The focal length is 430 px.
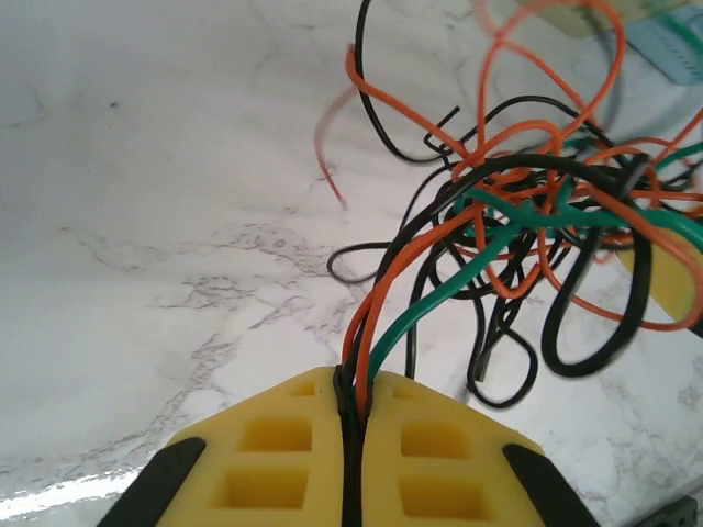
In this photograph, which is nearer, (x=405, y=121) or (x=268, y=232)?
(x=268, y=232)

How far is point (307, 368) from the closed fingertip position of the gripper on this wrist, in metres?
0.12

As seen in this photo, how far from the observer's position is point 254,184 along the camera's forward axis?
19.5 cm

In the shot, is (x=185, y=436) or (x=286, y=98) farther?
(x=286, y=98)

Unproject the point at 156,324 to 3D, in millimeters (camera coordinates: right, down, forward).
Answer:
(-78, 25, 173)

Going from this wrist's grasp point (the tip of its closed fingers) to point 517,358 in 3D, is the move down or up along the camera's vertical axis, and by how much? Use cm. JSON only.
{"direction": "down", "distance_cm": 3.9}

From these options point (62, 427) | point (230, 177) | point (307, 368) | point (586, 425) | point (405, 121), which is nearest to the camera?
point (62, 427)

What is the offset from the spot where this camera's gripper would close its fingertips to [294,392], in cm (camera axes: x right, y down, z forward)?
(-1.1, -0.6, -1.6)

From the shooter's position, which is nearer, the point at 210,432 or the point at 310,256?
the point at 210,432

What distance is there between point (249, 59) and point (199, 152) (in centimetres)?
5.0

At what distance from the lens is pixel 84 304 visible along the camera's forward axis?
159 millimetres

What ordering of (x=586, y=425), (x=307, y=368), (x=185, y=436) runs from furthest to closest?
(x=586, y=425) > (x=307, y=368) > (x=185, y=436)

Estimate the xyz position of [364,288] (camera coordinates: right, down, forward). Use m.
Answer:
(0.008, 0.014, 0.230)

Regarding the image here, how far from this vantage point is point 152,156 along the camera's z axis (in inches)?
6.73

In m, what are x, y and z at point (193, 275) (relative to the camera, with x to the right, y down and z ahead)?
(-0.066, 0.005, 0.181)

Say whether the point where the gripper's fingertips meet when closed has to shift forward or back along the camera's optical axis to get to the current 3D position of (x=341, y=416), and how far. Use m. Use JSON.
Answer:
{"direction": "back", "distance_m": 0.023}

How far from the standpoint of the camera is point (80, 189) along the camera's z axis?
0.16 meters

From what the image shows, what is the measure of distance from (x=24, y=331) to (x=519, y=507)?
0.17 metres

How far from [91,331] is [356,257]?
0.12 metres

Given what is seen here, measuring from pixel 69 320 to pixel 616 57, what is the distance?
44.6 centimetres

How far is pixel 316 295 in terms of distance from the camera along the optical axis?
0.21m

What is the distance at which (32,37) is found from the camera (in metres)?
0.15

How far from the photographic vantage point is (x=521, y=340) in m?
0.30

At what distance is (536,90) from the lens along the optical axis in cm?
31.4

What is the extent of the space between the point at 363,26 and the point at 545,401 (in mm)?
289

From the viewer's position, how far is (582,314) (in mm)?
352
